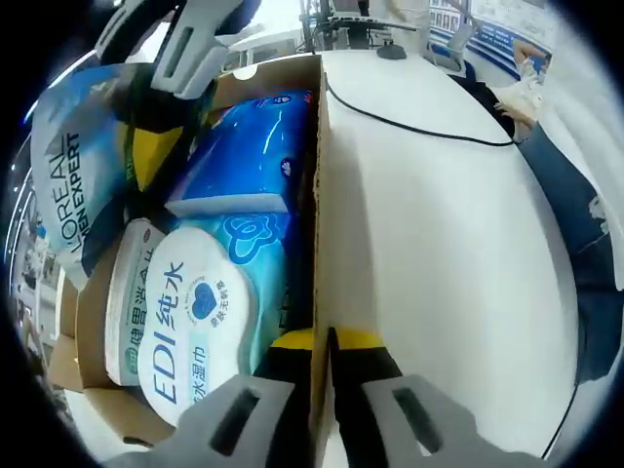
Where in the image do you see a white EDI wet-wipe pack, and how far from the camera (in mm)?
[190,312], 73 mm

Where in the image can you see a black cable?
(409, 128)

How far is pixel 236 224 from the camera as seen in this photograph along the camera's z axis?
0.339 ft

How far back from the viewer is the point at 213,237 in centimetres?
9.3

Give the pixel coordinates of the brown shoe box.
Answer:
(316, 196)

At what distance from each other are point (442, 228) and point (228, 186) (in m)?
0.156

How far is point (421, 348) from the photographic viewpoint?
0.111m

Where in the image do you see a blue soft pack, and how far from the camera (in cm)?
[253,146], 12.1 cm

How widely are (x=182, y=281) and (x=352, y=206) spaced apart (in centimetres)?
13.1

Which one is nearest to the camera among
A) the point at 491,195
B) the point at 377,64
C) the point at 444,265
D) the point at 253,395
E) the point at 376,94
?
the point at 253,395

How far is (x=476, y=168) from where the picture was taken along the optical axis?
17.1cm

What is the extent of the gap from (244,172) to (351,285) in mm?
100

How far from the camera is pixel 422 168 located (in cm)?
17.5

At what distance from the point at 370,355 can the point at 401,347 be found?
55 mm

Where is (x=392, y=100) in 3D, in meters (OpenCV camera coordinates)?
(0.098, -0.195, 0.237)

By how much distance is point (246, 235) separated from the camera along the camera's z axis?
0.098 m

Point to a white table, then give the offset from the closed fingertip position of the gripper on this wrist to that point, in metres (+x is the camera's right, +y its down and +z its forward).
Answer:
(439, 244), offset (0.091, -0.045, 0.017)

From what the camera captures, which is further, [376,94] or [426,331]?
[376,94]

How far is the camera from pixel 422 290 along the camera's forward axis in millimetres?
128

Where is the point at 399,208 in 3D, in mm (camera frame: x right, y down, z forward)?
(61, -23, 158)

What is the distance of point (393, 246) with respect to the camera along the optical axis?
0.144 metres

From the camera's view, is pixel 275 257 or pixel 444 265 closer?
pixel 275 257
